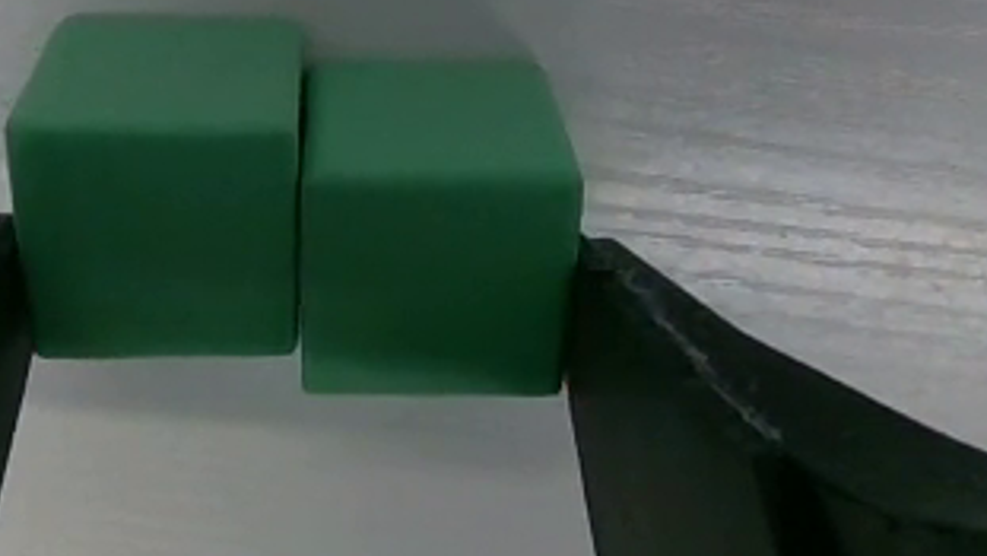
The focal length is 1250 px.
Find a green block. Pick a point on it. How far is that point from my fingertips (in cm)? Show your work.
Where the fingertips would meet: at (291, 253), depth ≈ 14.9 cm
Green block: at (157, 125), depth ≈ 12.5 cm
Ahead = object depth - fingertip depth = 12.5 - 14.9 = -2.4 cm
Right of the fingertips ≈ -1.3 cm
Down from the fingertips ≈ -1.5 cm
Distance = √(ahead² + right² + down²) = √((-2.4)² + (-1.3)² + (-1.5)²) = 3.1 cm
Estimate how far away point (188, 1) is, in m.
0.152
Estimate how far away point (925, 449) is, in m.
0.082
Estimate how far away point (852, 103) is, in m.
0.158
